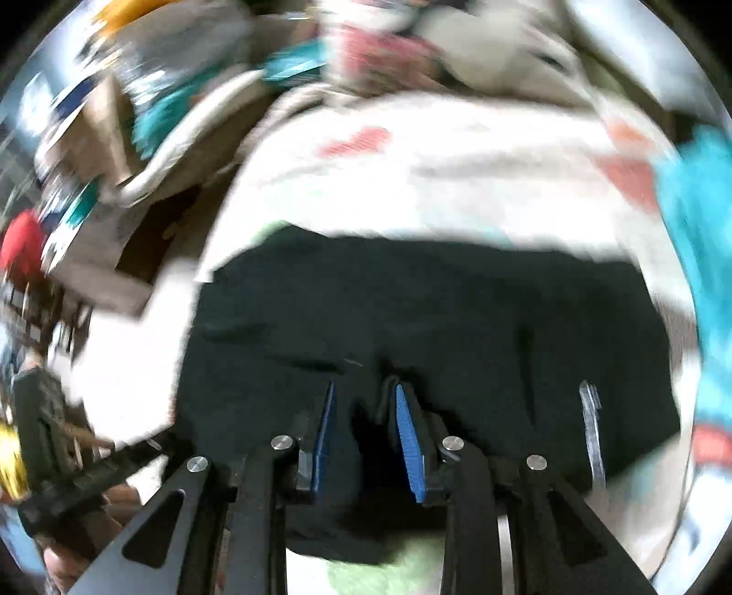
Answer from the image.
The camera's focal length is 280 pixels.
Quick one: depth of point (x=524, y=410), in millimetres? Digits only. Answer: 120
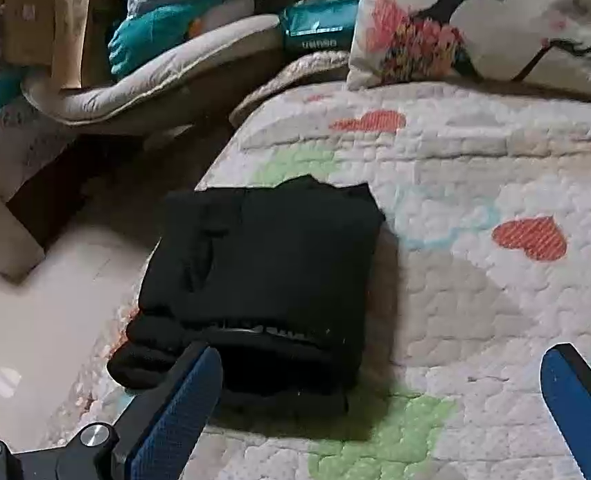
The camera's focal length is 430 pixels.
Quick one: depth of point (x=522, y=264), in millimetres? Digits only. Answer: 296
